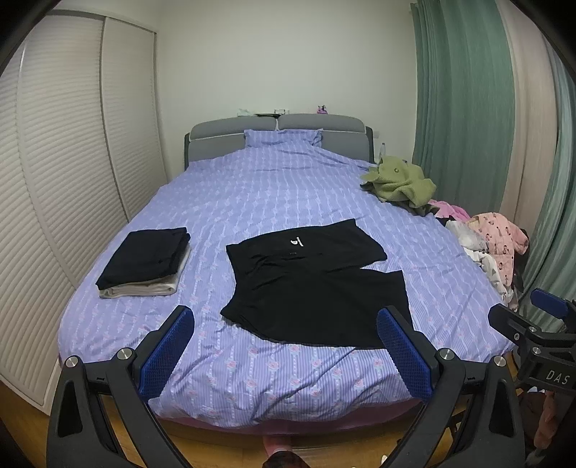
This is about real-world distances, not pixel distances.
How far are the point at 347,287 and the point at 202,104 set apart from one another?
2363 mm

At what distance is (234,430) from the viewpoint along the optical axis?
1.457 ft

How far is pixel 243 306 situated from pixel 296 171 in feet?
3.886

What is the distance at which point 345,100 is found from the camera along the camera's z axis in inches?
76.17

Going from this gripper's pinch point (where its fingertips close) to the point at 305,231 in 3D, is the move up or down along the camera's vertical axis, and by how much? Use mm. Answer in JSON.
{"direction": "up", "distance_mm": 83}

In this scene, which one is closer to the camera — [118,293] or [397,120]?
[118,293]

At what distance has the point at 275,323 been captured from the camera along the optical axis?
0.539m

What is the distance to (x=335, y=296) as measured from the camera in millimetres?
608

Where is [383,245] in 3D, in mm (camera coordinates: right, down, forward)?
(381, 6, 801)

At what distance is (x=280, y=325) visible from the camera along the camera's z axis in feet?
1.758

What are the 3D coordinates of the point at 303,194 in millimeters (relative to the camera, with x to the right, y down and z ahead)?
(95, -261, 1150)

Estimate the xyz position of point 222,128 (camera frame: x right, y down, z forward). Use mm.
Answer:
(-625, -1138, 1914)

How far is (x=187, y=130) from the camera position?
208.4cm

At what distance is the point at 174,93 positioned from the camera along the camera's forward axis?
71.61 inches

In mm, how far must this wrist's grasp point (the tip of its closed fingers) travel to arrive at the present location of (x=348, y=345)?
446

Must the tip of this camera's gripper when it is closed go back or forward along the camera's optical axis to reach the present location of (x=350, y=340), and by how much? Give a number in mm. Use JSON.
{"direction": "forward", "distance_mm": 369}

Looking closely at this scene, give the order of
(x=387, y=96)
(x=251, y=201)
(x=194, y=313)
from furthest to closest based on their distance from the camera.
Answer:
1. (x=387, y=96)
2. (x=251, y=201)
3. (x=194, y=313)

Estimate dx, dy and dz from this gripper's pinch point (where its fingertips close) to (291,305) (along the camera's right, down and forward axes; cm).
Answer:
(1.7, 13.0, 45.0)

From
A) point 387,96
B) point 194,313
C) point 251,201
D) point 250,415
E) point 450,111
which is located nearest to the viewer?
point 250,415

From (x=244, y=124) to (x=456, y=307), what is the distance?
216.4 cm

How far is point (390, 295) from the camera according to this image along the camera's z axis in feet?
1.976

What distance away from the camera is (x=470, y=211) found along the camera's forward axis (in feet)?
4.506

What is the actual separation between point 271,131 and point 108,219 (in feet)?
5.418

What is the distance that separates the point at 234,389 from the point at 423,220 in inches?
42.07

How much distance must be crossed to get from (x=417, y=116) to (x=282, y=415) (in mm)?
2752

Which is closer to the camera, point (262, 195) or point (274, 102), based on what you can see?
point (262, 195)

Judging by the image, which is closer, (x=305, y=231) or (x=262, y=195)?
(x=305, y=231)
